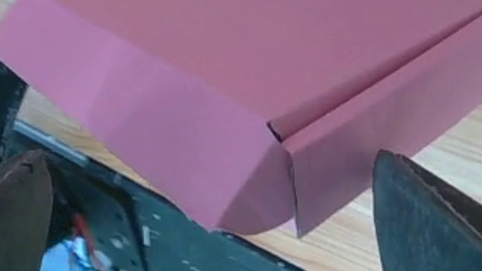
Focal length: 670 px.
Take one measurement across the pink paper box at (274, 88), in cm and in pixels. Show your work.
Actual size: about 12.9 cm
Edge pixels: (7, 13), (439, 135)
Apparent size = sqrt((439 - 7)^2 + (135 - 13)^2) = 449 px
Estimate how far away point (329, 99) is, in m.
0.144
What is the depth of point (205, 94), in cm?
14.8
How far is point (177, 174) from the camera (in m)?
0.146
